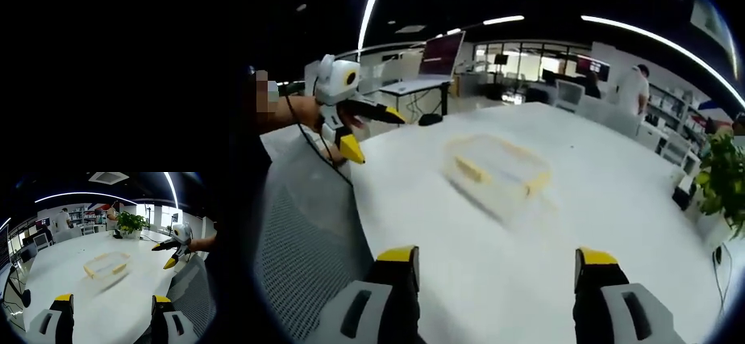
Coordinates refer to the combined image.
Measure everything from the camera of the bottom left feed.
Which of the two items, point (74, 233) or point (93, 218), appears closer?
point (74, 233)

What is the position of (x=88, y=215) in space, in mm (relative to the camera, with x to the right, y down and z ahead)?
(-1923, -3581, 4981)

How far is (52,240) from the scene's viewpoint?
1.965 m

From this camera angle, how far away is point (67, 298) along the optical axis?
0.270ft

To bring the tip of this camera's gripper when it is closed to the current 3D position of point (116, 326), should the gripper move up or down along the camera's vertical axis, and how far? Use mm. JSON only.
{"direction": "down", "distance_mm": 116}

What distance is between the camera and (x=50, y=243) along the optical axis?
66.18 inches

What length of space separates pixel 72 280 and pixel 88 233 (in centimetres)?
318.1

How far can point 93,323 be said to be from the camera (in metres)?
0.144

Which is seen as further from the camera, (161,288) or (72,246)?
(72,246)

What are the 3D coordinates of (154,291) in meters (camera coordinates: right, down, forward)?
(0.151, 0.112, 0.233)

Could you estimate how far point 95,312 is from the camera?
17.3cm

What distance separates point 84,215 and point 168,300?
6.362 m

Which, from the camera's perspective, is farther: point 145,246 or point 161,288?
point 145,246

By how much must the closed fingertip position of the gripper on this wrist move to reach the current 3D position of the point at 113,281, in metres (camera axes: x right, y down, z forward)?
(0.004, 0.028, 0.162)

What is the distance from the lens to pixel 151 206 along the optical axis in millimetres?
3983

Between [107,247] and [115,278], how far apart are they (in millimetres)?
339

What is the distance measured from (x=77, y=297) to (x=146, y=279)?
0.902 ft

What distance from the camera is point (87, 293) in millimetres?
232

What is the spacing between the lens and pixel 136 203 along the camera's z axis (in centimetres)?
478.1

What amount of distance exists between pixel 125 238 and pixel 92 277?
74.3 cm

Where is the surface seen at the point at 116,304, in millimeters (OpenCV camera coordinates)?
(8, 130, 200)

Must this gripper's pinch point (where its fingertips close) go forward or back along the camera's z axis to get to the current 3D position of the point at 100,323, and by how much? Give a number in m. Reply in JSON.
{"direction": "forward", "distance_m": 0.021}

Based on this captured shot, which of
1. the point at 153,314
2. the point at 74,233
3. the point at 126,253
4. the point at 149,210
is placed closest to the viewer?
the point at 153,314

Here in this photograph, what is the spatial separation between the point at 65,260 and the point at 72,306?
0.431 meters

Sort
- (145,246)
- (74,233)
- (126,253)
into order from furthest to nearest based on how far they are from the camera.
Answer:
(74,233)
(145,246)
(126,253)

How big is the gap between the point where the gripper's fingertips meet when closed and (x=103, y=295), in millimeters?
125

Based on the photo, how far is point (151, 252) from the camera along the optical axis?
0.516 m
